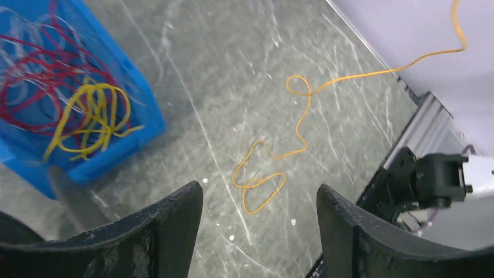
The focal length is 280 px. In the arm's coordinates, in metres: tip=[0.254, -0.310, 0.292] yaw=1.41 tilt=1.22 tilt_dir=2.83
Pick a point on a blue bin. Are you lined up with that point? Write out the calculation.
Blue bin: pixel (81, 171)
Where the gripper would land if lowered vertically: (191, 220)
Offset right in the picture ≈ -0.135 m
Offset up in the picture ≈ 0.046 m
Picture right, in the arm's axes = (cos(yaw), sin(yaw)) = (cos(1.41), sin(1.41)) = (0.160, 0.987)
Picture up, in the arm's axes = (-sin(yaw), cos(yaw)) = (-0.987, 0.160)
Move = offset right × picture right + offset up × picture up = -0.135 × (0.160, 0.987) + 0.046 × (-0.987, 0.160) = (-0.067, -0.126) m
Goal = tip + move = (0.254, -0.310) + (-0.067, -0.126) = (0.187, -0.436) m
Length of the move = √((-0.067)² + (-0.126)²) = 0.143 m
Lined up (within 0.02 m)? 0.143 ≥ 0.02, so no
